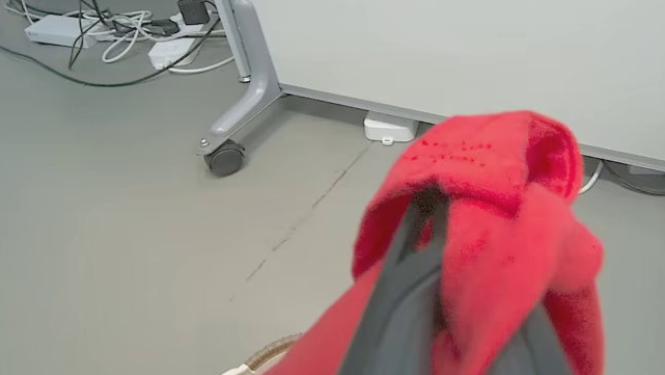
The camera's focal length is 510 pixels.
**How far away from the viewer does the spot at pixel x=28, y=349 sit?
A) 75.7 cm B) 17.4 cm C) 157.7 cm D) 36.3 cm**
A

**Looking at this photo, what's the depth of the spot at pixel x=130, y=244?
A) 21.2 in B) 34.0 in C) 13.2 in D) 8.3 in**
B

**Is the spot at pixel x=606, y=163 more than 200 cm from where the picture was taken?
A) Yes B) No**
B

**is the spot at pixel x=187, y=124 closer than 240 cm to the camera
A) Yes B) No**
A

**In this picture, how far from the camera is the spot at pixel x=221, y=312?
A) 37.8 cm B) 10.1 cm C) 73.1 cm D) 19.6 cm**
C

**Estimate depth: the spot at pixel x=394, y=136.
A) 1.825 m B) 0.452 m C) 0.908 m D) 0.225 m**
C

